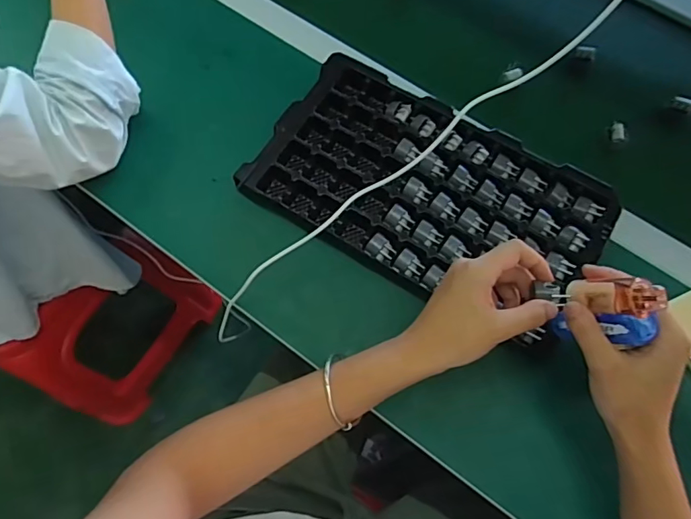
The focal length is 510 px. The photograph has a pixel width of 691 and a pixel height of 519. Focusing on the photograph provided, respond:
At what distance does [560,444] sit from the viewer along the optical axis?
46.8cm

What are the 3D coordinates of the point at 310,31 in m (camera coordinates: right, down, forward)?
(-0.044, -0.282, 0.630)

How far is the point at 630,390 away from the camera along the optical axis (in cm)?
38.6

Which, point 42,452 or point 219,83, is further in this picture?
point 42,452

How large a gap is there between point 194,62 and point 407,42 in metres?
0.286

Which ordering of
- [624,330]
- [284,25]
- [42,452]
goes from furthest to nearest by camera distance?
[42,452] → [284,25] → [624,330]

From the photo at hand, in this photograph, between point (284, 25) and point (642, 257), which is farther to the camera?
point (284, 25)

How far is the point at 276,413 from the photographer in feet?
1.327

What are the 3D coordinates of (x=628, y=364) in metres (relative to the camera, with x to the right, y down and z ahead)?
(0.214, 0.080, 0.386)

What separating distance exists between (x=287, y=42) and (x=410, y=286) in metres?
0.341

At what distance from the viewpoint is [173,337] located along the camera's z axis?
3.604 feet

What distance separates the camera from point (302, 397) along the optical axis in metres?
0.408

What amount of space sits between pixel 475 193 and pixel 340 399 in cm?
26.9

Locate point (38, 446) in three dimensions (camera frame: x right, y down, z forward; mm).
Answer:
(-701, 428, 1164)

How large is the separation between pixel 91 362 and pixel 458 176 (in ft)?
3.159

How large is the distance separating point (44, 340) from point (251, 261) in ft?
1.539

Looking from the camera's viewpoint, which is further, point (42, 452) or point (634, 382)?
point (42, 452)

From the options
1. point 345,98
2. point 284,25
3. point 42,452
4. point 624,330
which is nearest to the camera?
point 624,330

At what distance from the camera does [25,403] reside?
118.0 cm

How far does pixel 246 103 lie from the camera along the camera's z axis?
0.599 metres

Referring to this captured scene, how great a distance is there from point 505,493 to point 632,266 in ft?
0.899

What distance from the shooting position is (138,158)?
1.888 ft

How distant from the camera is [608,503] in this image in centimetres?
44.8
